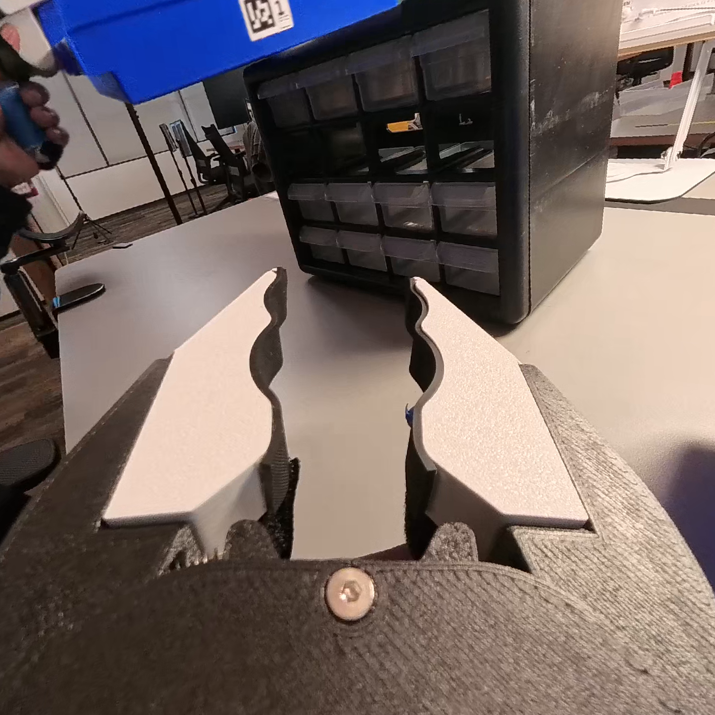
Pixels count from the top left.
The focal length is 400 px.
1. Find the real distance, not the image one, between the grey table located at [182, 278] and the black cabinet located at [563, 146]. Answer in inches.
Roughly 19.4 inches.
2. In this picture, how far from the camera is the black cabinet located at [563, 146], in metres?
Depth: 0.261 metres.
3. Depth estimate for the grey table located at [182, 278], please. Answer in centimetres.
Roughly 56.1 centimetres from the viewpoint.
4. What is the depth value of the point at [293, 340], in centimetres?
Close to 35.6 centimetres.
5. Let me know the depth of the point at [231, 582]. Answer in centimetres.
Approximately 5.4 centimetres.
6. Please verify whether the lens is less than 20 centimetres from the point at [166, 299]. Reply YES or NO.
NO.
